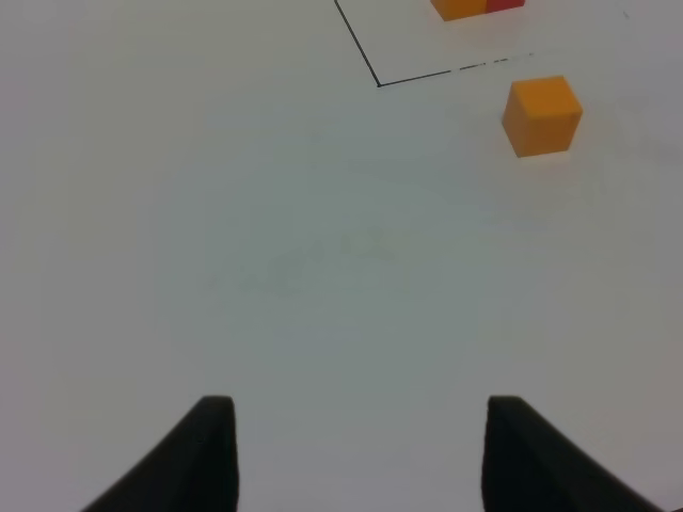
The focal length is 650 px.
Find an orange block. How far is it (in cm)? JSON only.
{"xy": [544, 112], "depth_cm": 43.7}
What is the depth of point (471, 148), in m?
0.466
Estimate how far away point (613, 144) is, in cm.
46.6
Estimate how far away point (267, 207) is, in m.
0.433
